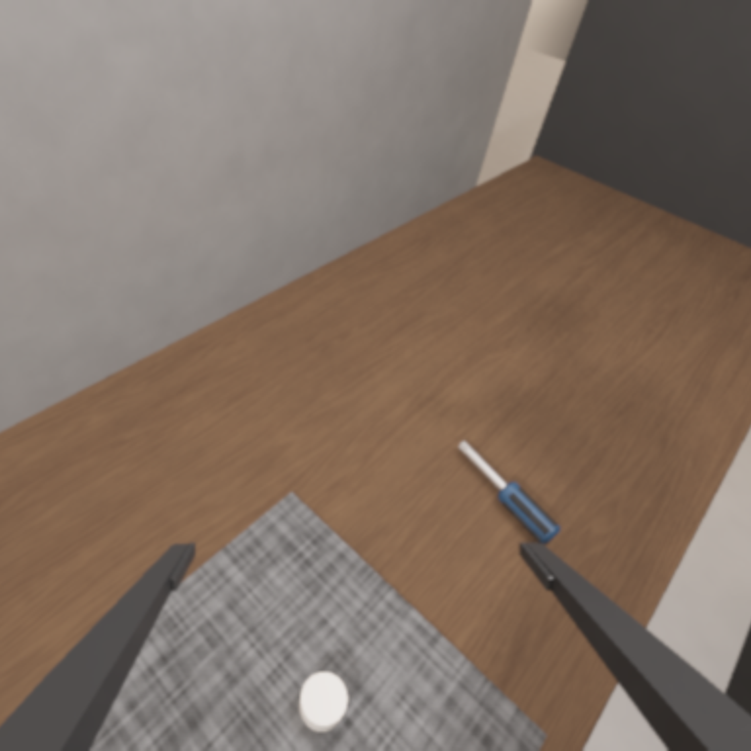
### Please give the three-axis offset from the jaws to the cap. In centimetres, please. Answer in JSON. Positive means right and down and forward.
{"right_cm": -1.3, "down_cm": 19.5, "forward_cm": 16.6}

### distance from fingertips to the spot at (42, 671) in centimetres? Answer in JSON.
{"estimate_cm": 34.6}

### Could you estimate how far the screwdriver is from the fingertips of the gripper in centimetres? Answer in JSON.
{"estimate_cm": 36.1}

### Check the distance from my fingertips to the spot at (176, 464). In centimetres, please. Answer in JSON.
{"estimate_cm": 37.5}

